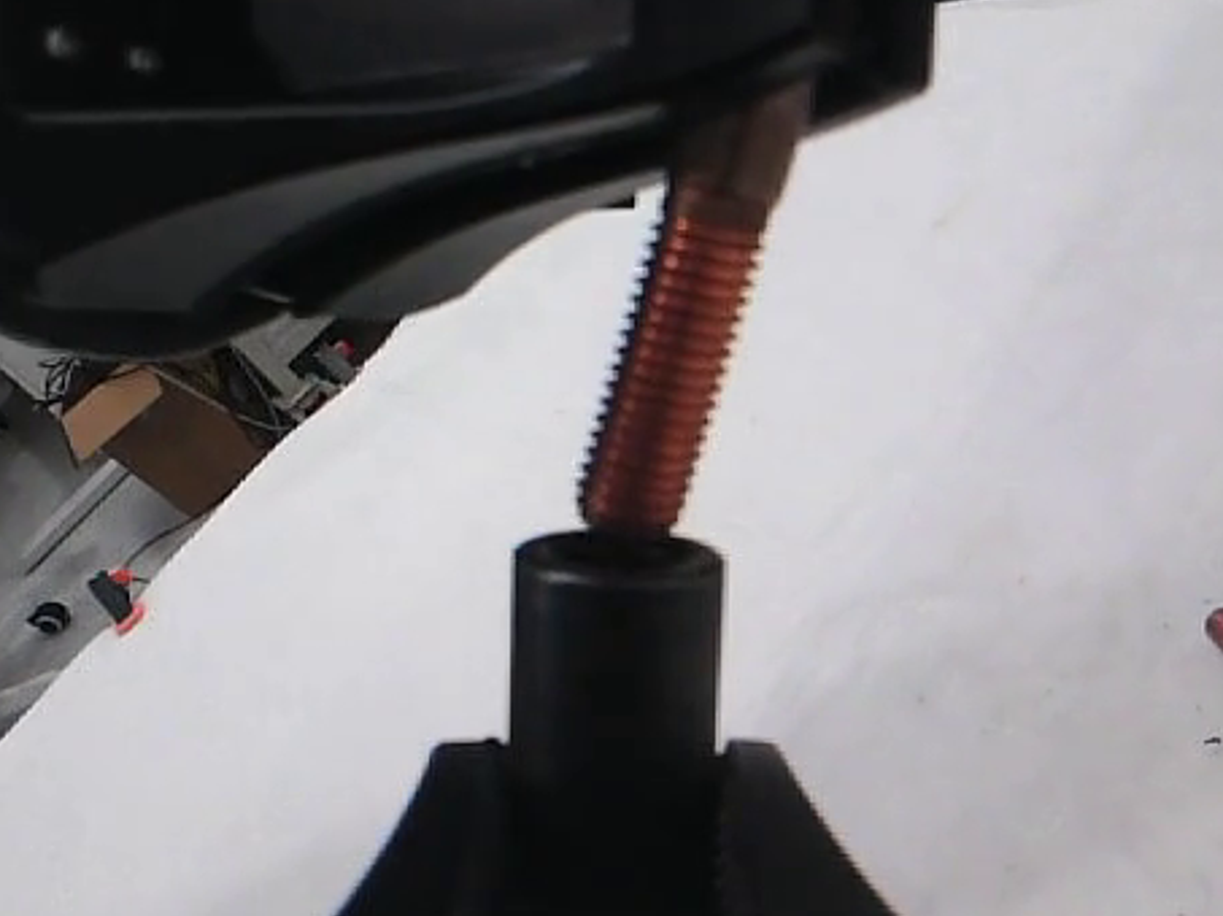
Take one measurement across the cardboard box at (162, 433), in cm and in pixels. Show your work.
Real size ≈ 18.1 cm
Edges: (140, 477), (187, 389)
Apparent size = √((187 − 140)² + (477 − 389)²) = 100 px
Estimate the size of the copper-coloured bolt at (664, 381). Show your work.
Real size ≈ 3.6 cm
Edges: (616, 532), (751, 110)
Apparent size = √((751 − 616)² + (532 − 110)²) = 443 px
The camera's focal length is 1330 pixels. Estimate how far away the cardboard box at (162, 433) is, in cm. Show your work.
Distance from the camera = focal length × real size ÷ apparent size = 1330 × 18.1 ÷ 100 = 240.7 cm
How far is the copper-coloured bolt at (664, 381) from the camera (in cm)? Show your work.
Distance from the camera = focal length × real size ÷ apparent size = 1330 × 3.6 ÷ 443 = 10.8 cm
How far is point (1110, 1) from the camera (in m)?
0.545
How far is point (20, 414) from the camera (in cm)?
332.8
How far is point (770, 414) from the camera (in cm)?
49.0
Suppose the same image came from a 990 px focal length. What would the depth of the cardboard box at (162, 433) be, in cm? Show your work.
Distance from the camera = focal length × real size ÷ apparent size = 990 × 18.1 ÷ 100 = 179.2 cm
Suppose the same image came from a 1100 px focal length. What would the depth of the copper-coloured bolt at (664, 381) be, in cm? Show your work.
Distance from the camera = focal length × real size ÷ apparent size = 1100 × 3.6 ÷ 443 = 8.9 cm
